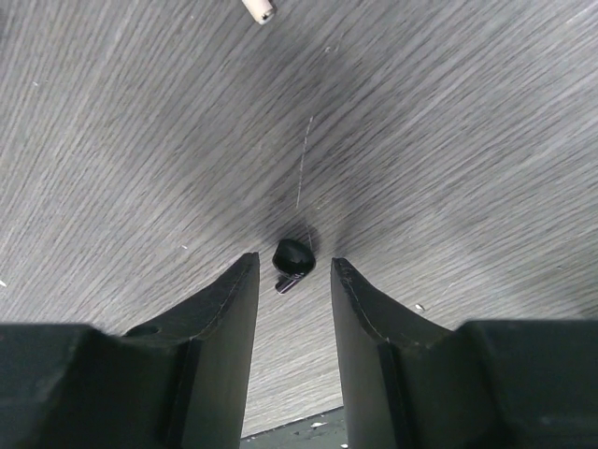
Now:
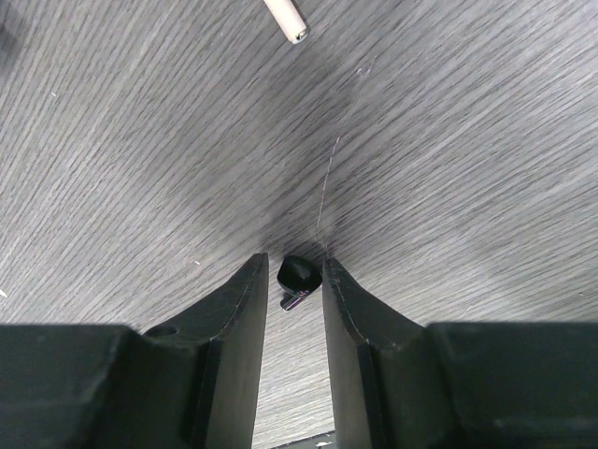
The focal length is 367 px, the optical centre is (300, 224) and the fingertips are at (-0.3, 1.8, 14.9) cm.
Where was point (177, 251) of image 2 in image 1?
[164, 236]
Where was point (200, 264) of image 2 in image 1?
[187, 248]
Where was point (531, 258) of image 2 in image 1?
[508, 233]
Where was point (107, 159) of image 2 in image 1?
[91, 147]
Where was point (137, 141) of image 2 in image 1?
[119, 128]
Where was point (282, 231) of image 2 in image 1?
[264, 213]
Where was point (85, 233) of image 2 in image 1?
[76, 221]
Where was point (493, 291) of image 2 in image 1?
[473, 267]
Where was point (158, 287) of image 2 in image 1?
[149, 273]
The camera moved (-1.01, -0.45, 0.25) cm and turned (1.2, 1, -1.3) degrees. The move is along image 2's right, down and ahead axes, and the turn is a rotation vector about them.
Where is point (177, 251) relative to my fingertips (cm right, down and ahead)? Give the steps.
Same point in image 1: (164, 236)
Lens distortion: small
Corrected for the turn = (164, 236) rotated by (-1.2, -1, 1.3) degrees = (156, 241)
Parallax in x = 156 − 177 = -21 px
Pixels from centre = 156 − 300 = -144 px
Depth = (focal length × move right − pixels from centre × move ahead) / parallax = (367 × (-1.01) − (-144) × 0.25) / (-21) = (-370.67 − (-36)) / (-21) = -334.67 / (-21) = 15.9 cm
Right of the camera = (x − centre x) × depth / focal length = (177 − 300) × 15.9 / 367 = -5.3 cm
Down from the camera = (y − centre y) × depth / focal length = (251 − 224) × 15.9 / 367 = 1.2 cm
Offset = (right, down, depth) − fingertips = (-5.3, 1.2, 15.9) − (-0.3, 1.8, 14.9) = (-5.0, -0.6, 1.0) cm
Between the fingers? no
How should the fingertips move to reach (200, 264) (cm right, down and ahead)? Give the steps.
Same point in image 1: (187, 248)
Lens distortion: small
Corrected for the turn = (187, 248) rotated by (-1.2, -1, 1.3) degrees = (179, 253)
Parallax in x = 179 − 200 = -21 px
Pixels from centre = 179 − 300 = -121 px
Depth = (focal length × move right − pixels from centre × move ahead) / parallax = (367 × (-1.01) − (-121) × 0.25) / (-21) = (-370.67 − (-30.25)) / (-21) = -340.42 / (-21) = 16.2 cm
Right of the camera = (x − centre x) × depth / focal length = (200 − 300) × 16.2 / 367 = -4.4 cm
Down from the camera = (y − centre y) × depth / focal length = (264 − 224) × 16.2 / 367 = 1.8 cm
Offset = (right, down, depth) − fingertips = (-4.4, 1.8, 16.2) − (-0.3, 1.8, 14.9) = (-4.1, 0.0, 1.3) cm
Between the fingers? maybe
